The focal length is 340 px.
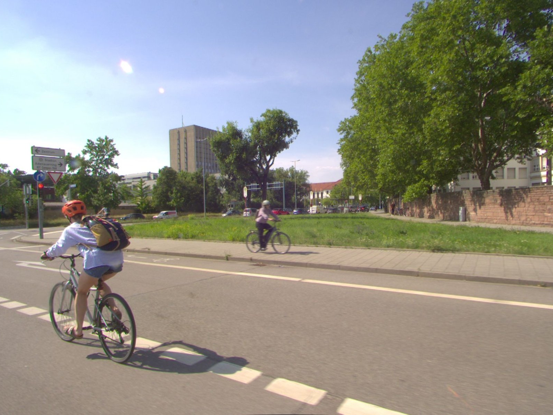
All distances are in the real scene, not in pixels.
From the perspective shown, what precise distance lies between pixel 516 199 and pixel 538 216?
6.47ft

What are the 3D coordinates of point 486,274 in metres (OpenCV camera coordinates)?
(4.74, 1.45, 7.52)

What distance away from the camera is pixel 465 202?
1042 inches

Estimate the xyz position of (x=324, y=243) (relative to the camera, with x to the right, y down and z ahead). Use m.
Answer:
(1.83, 1.31, 12.81)

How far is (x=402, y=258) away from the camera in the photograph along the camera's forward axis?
32.0 feet

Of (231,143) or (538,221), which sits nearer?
(538,221)

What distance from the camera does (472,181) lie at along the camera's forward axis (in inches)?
2527

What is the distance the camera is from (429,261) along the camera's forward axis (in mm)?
9109

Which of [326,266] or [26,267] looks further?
[26,267]

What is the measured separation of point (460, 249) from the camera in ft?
33.9

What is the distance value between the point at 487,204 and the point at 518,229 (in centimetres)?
537

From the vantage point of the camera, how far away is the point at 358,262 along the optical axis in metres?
9.36

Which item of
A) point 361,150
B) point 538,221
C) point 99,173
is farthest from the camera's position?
point 99,173

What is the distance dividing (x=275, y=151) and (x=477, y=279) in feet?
89.5

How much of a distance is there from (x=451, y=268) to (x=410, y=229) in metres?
9.03

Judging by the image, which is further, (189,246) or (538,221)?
(538,221)

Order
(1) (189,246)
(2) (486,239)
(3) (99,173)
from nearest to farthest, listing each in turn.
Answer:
(2) (486,239) → (1) (189,246) → (3) (99,173)

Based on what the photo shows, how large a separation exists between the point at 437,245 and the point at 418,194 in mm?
25103

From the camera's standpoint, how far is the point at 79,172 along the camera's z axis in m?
61.8

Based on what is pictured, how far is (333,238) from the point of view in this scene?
14.0 meters

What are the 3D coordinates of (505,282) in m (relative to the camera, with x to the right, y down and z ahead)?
(4.83, 1.52, 6.99)

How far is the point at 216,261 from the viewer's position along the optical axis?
1081 cm

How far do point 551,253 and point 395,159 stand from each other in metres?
20.0
